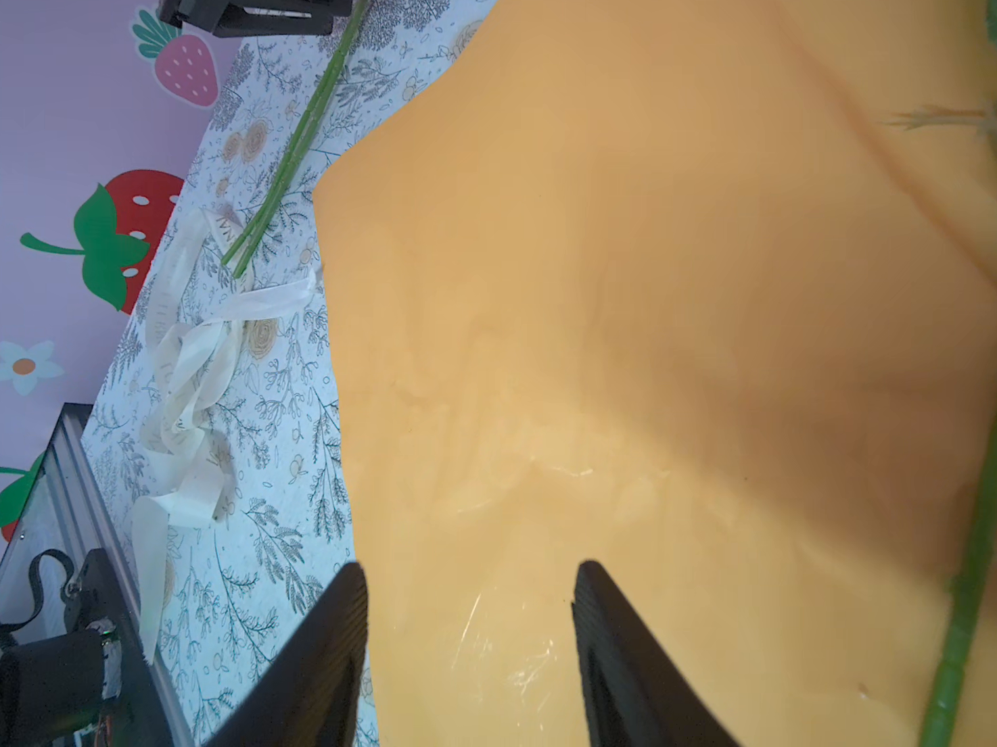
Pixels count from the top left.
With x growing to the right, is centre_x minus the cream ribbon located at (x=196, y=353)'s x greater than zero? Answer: yes
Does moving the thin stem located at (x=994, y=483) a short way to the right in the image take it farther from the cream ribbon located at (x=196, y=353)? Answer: yes
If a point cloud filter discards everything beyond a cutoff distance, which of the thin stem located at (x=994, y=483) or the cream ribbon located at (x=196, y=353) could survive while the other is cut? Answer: the thin stem
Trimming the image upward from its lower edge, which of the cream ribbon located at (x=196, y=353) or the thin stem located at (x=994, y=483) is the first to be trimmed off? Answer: the thin stem
